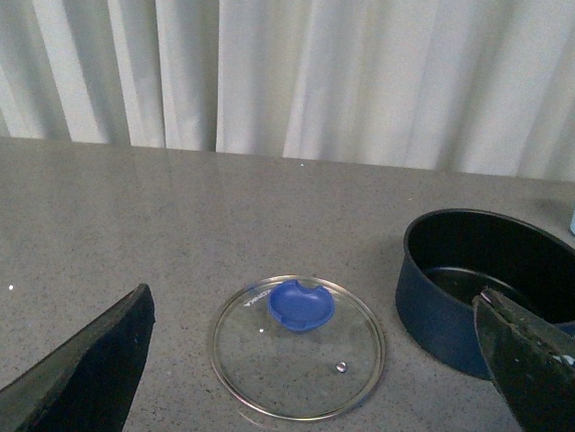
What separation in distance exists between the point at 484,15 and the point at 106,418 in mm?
706

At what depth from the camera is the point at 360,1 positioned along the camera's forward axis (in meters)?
0.608

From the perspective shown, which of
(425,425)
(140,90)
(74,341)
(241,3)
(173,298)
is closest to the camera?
(74,341)

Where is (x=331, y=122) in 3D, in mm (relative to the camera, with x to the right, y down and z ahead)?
(79, -168, 721)

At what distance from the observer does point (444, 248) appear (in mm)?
470

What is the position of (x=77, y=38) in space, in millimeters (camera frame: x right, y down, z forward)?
(-355, -300, 661)

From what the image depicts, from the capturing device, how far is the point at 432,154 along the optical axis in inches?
28.60

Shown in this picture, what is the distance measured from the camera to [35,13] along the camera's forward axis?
0.673m

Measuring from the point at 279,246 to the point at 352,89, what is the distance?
1.084ft

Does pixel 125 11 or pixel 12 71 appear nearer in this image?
pixel 125 11

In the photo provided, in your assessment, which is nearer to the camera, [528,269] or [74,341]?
[74,341]

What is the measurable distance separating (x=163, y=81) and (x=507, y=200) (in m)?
0.600

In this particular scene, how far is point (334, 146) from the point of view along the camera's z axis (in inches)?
29.51

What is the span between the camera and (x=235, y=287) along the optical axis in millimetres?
448

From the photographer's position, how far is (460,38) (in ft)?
2.004

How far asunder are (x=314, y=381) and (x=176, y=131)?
54.0 cm

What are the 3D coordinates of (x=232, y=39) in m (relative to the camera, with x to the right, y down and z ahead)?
(-0.087, -0.277, 0.626)

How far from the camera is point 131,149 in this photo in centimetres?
77.8

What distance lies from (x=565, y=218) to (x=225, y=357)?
543 mm

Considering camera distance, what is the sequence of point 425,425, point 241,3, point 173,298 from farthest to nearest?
1. point 241,3
2. point 173,298
3. point 425,425

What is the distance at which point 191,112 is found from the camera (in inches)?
28.02

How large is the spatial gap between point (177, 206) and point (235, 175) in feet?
0.437

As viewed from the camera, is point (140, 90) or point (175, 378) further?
point (140, 90)
